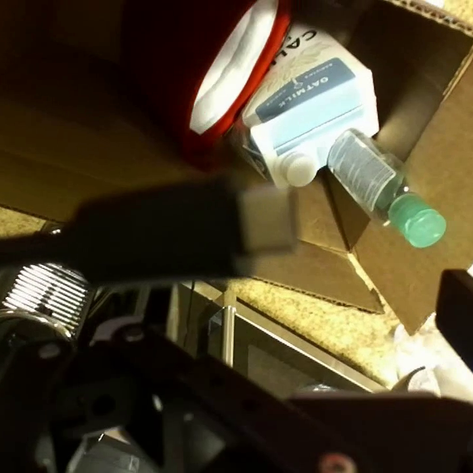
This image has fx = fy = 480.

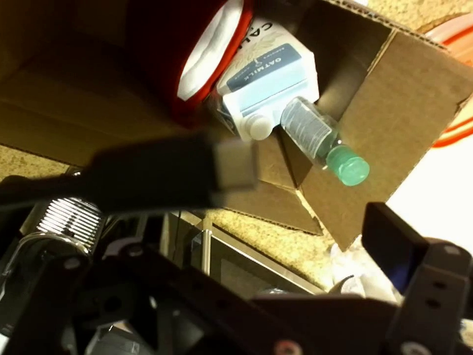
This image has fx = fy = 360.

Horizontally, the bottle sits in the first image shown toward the right.
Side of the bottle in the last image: right.
